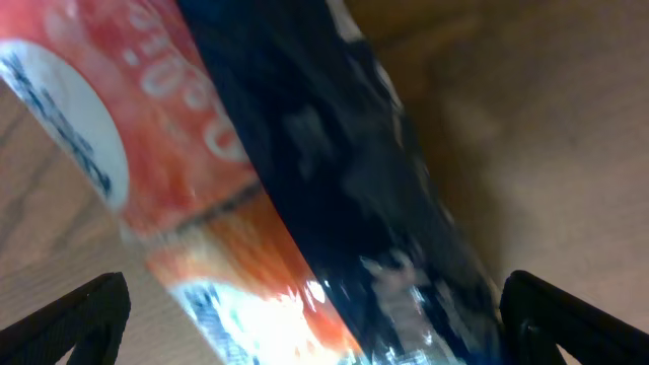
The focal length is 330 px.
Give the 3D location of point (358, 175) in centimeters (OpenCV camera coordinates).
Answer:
(0.7, -0.1, 6.3)

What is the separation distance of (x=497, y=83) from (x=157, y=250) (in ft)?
0.364

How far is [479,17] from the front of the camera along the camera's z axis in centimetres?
10.2

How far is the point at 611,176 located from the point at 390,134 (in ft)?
0.319

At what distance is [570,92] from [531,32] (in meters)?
0.024

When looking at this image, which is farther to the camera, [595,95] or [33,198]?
[33,198]

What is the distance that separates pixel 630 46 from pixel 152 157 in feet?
0.447

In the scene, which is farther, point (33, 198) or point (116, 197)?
point (33, 198)

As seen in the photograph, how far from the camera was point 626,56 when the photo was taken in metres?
0.100

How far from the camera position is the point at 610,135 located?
0.356 ft

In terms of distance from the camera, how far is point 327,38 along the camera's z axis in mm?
65

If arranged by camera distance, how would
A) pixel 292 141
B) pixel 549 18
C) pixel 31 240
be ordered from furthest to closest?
pixel 31 240
pixel 549 18
pixel 292 141

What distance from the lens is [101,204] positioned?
0.469ft

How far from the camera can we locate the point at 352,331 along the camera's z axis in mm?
73

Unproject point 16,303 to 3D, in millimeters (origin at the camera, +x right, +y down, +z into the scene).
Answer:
(-160, 64, 171)

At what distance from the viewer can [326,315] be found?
0.238 feet

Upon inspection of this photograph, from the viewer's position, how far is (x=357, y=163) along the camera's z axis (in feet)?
0.207

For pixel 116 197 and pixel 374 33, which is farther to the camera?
pixel 374 33

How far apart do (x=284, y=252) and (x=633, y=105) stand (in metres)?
0.121

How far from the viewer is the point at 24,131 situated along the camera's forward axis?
0.444 feet

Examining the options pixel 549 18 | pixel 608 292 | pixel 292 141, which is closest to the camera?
pixel 292 141

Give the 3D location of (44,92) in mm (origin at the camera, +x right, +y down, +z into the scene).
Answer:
(-51, -16, 60)
